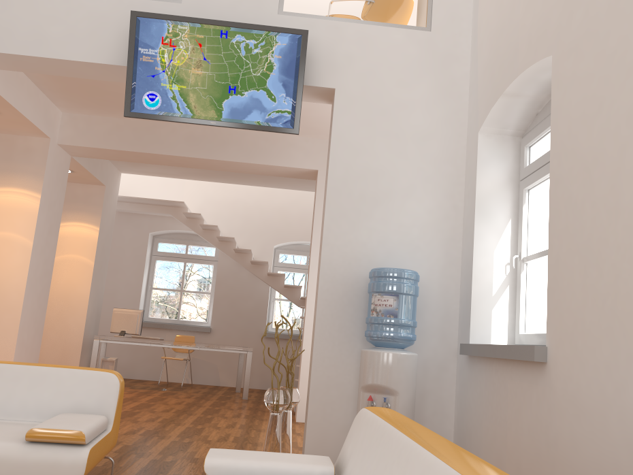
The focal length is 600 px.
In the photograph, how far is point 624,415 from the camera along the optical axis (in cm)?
235

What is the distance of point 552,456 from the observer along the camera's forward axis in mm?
2926

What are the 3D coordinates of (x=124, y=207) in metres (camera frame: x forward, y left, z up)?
(10.49, 3.32, 0.52)

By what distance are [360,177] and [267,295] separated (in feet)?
21.3

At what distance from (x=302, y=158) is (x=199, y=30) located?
9.33ft

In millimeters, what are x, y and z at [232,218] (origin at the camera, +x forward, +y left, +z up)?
(11245, 1562, 361)

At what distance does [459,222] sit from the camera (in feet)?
15.9

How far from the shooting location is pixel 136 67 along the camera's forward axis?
4754 mm

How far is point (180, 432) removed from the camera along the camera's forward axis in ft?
18.2

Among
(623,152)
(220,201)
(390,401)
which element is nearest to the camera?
(623,152)

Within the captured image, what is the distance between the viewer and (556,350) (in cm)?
299

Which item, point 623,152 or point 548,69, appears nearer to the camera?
point 623,152

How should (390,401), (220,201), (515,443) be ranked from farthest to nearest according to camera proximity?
(220,201)
(390,401)
(515,443)

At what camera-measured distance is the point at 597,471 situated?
8.22 ft

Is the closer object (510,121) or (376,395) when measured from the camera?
(376,395)

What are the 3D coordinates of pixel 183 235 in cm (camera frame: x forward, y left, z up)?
(1149, 253, 5)

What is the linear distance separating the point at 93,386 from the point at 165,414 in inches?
133

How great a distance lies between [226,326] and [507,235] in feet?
23.8

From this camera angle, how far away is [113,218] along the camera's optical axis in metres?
9.81

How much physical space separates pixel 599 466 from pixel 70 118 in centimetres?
681

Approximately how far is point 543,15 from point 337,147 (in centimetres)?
187

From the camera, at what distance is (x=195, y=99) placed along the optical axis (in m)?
4.79
